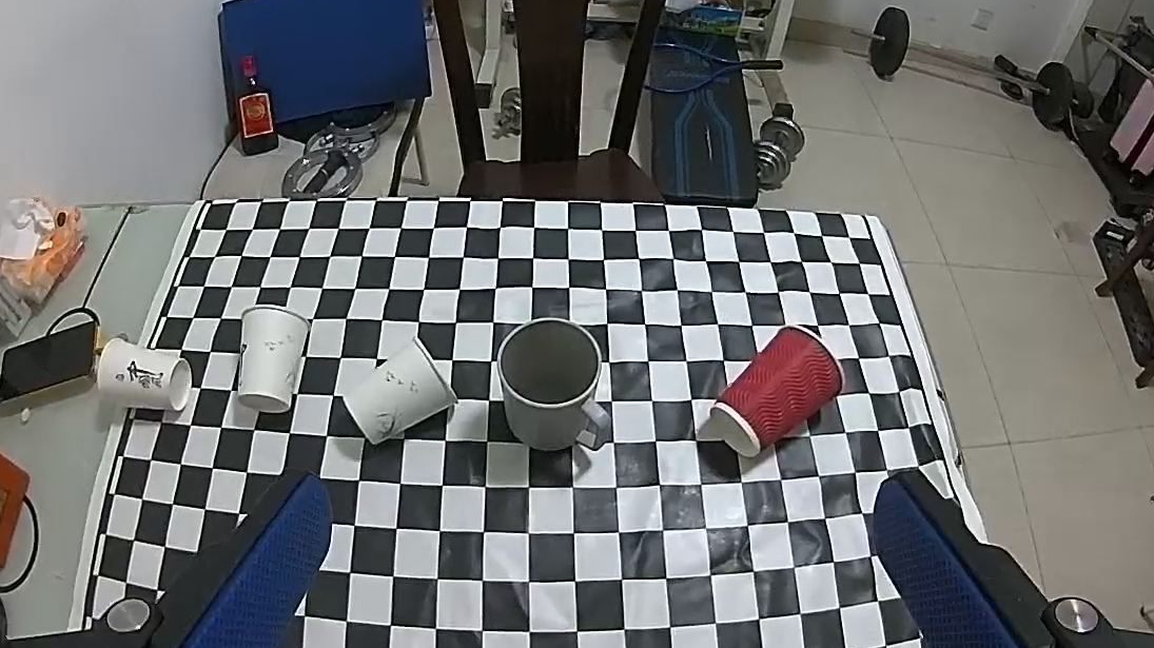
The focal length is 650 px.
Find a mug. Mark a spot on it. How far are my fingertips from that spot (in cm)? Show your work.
Where the fingertips would meet: at (607, 468), depth ≈ 12.9 cm
Mug: at (550, 383), depth ≈ 54.8 cm
Ahead = object depth − fingertip depth = 54.8 − 12.9 = 41.9 cm
Right of the fingertips ≈ -4.5 cm
Down from the fingertips ≈ 4.3 cm
Distance = √(ahead² + right² + down²) = √(41.9² + (-4.5)² + 4.3²) = 42.4 cm
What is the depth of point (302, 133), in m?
1.192
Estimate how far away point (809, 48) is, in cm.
230.6
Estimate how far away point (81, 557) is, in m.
0.420
